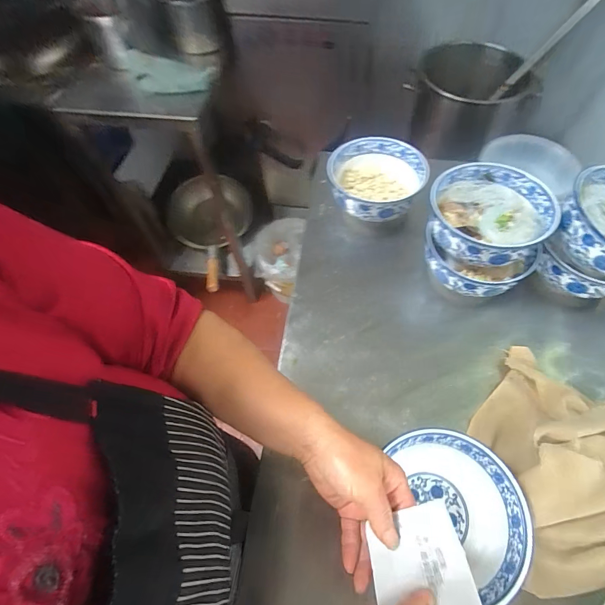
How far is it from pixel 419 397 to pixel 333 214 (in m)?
0.38

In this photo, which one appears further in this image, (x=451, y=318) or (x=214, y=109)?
(x=214, y=109)

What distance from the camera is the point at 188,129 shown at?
35.62 inches

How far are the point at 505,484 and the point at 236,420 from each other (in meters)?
0.29

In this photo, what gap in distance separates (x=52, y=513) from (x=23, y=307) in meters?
0.11

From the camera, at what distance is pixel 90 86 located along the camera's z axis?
1022 millimetres

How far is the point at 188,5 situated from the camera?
964 millimetres

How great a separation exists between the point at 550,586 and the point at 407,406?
0.789 feet

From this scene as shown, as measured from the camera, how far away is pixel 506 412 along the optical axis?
44.2 centimetres

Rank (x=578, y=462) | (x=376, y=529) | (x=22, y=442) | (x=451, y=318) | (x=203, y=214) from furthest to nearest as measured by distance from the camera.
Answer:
(x=203, y=214)
(x=451, y=318)
(x=578, y=462)
(x=376, y=529)
(x=22, y=442)

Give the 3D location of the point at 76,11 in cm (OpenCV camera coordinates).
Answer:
(-53.5, -69.3, 96.9)

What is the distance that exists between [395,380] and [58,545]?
41.0 cm

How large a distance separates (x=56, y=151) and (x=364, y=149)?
95.8cm

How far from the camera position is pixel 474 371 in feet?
1.58

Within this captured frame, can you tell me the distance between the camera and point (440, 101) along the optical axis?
0.97 metres

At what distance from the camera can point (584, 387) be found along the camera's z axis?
1.482 feet

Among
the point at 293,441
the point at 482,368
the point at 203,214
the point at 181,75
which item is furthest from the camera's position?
the point at 203,214

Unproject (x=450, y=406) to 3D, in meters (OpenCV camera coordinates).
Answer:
(0.210, 0.147, 0.457)

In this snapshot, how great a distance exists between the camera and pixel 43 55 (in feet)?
3.59

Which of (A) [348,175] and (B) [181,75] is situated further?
(B) [181,75]

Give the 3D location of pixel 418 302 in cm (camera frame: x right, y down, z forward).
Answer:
(19.6, 0.4, 56.4)

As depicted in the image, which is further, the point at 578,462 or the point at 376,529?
the point at 578,462

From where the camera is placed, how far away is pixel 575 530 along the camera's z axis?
32.6 cm
